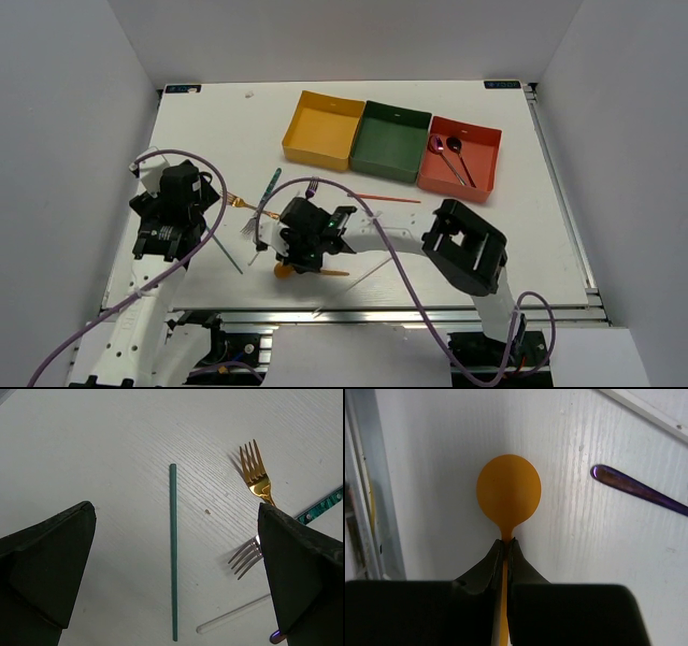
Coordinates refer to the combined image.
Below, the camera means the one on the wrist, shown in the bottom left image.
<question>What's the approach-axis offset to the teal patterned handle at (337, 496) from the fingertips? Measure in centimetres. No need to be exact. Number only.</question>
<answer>12</answer>
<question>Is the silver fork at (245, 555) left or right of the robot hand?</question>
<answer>right</answer>
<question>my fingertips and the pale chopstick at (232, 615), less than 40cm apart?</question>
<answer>Yes</answer>
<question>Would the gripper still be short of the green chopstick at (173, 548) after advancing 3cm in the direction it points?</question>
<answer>Yes</answer>
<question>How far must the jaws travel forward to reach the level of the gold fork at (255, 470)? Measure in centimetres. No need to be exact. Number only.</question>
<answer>14</answer>
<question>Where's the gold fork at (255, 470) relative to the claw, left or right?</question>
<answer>right</answer>
